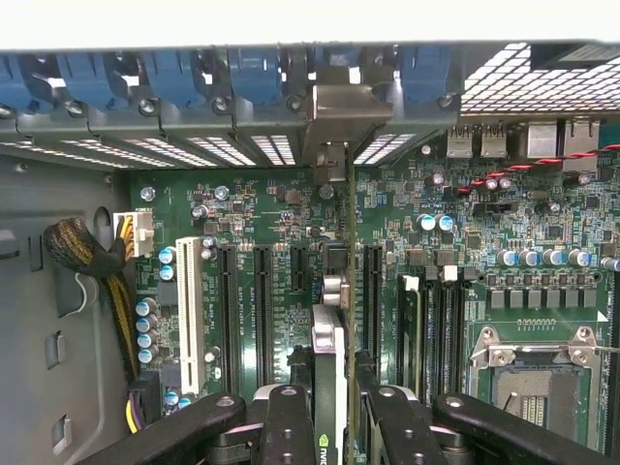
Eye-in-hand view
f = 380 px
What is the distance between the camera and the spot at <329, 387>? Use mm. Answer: about 132 mm
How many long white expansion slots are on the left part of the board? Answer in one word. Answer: One
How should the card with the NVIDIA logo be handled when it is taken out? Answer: Hold it by its edges and pull it straight out of its slot without bending it.
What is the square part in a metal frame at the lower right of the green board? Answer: It is a CPU socket.
